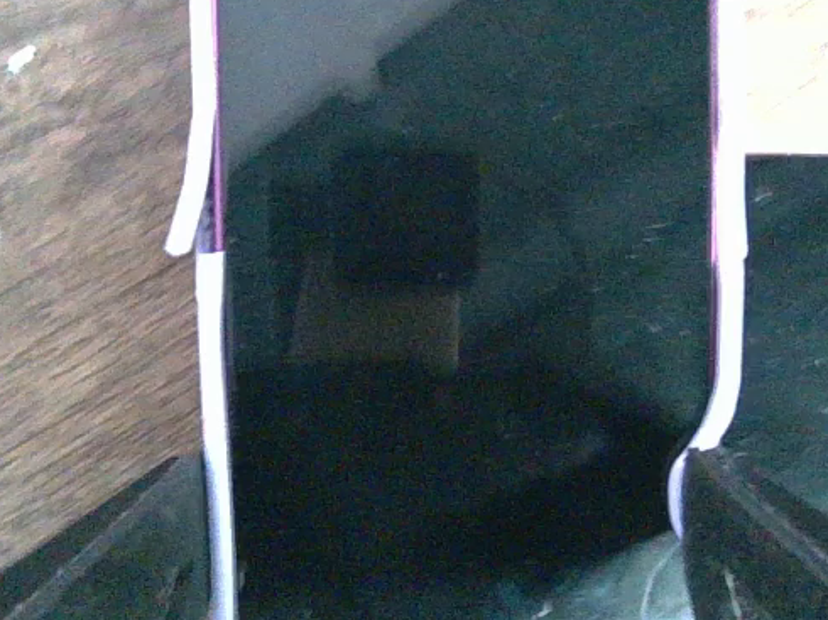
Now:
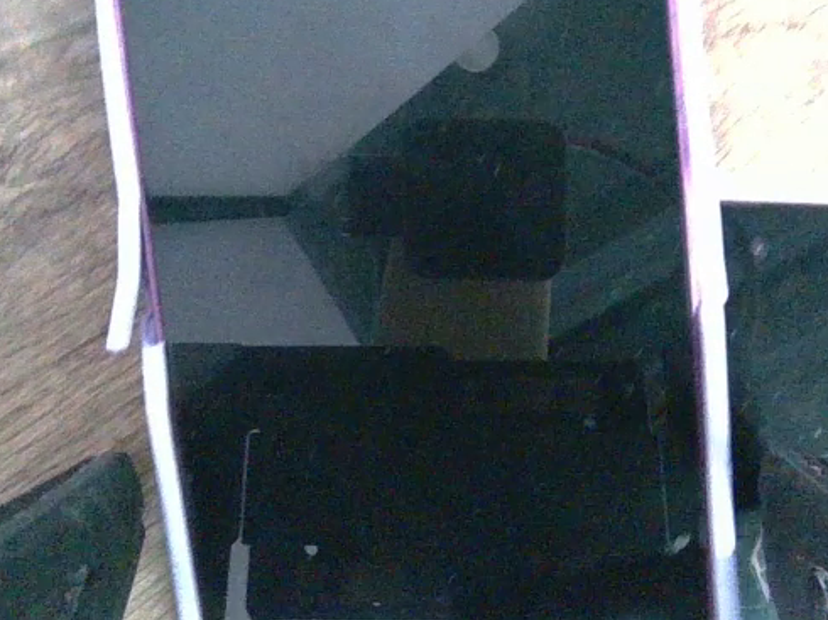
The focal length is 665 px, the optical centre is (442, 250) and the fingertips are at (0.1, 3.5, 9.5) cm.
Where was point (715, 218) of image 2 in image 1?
[739, 173]
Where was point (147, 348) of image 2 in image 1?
[202, 257]
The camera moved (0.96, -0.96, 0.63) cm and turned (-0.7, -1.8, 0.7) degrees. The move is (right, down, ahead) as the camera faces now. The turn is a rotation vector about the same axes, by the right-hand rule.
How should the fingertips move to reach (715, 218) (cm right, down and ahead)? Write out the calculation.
In image 1: (739, 173)
Lens distortion: small
With the camera's turn undone = (739, 173) rotated by (0.7, 1.8, -0.7) degrees = (764, 160)
Disparity in y = 160 − 218 = -58 px
Pixels from centre = 160 − 250 = -90 px
Depth = (focal length × move down − pixels from centre × move ahead) ÷ disparity = (665 × (-0.96) − (-90) × 0.63) ÷ (-58) = (-638.4 − (-56.7)) ÷ (-58) = -581.7 ÷ (-58) = 10.0 cm
Right of the camera = (x − centre x) × depth ÷ focal length = (715 − 442) × 10.0 ÷ 665 = 4.1 cm
Down from the camera = (y − centre y) × depth ÷ focal length = (218 − 250) × 10.0 ÷ 665 = -0.5 cm
Offset = (right, down, depth) − fingertips = (4.1, -0.5, 10.0) − (0.1, 3.5, 9.5) = (4.0, -4.0, 0.5) cm
Is that point where the fingertips would close? no
